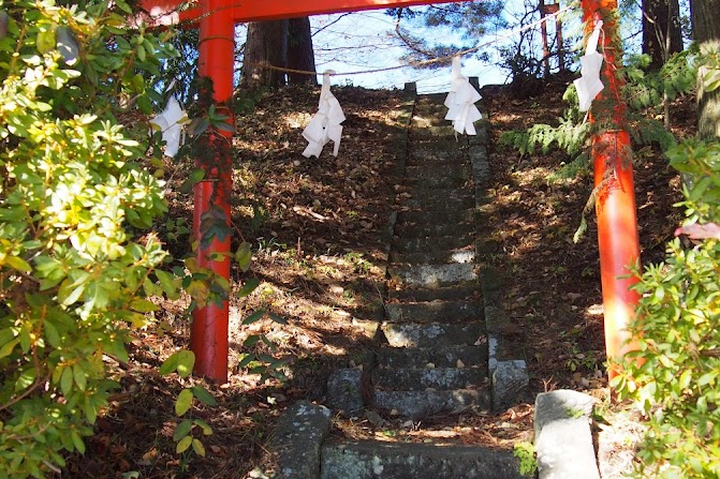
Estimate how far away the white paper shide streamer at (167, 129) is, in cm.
461.7
